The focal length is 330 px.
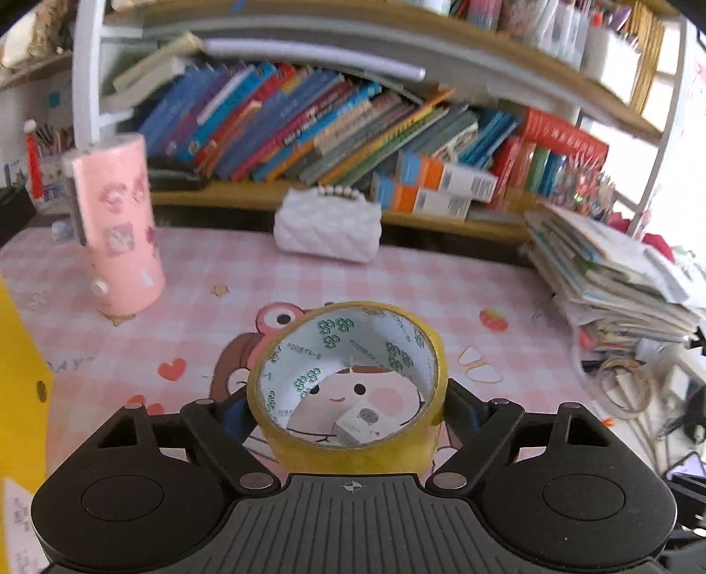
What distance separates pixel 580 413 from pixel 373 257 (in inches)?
12.94

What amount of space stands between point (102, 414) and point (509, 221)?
1.949ft

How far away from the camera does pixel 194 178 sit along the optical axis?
424 mm

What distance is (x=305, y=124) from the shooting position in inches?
16.58

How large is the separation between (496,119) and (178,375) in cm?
55.4

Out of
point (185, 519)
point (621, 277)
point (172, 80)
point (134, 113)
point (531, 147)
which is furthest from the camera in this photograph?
point (531, 147)

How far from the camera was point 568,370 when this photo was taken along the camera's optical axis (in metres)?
0.312

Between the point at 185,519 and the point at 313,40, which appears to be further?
the point at 313,40

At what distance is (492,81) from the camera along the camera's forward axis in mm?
479

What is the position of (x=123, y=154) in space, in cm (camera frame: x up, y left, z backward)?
(12.0, 18.5, -19.5)

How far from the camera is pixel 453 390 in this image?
0.114m

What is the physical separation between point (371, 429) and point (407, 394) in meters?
0.058

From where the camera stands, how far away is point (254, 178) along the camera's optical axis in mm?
470

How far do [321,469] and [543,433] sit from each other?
6.9cm

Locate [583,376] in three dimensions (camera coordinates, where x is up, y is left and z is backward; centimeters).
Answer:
(-8.1, -25.8, -30.1)

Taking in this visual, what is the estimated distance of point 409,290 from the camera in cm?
37.9

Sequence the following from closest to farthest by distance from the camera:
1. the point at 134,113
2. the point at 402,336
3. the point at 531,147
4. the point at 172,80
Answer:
the point at 402,336, the point at 172,80, the point at 134,113, the point at 531,147

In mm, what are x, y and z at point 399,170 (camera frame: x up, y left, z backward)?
(190, -63, -439)

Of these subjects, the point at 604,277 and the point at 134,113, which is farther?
the point at 134,113

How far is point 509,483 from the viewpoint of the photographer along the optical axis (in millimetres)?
55

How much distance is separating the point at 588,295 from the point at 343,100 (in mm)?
404

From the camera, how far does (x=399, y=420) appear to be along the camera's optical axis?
24.2 cm

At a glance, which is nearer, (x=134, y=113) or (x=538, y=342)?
(x=538, y=342)
